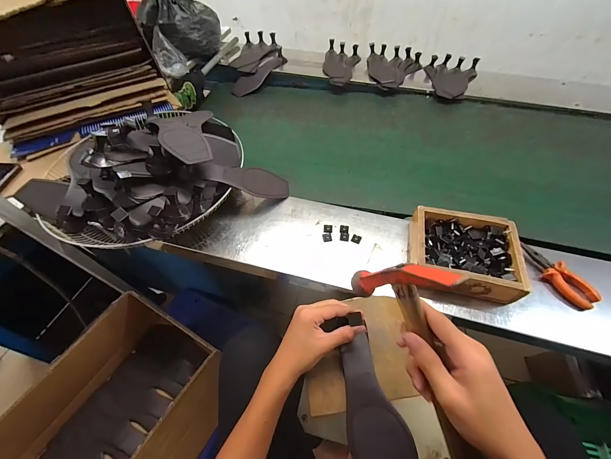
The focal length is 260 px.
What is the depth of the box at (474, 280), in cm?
49.5
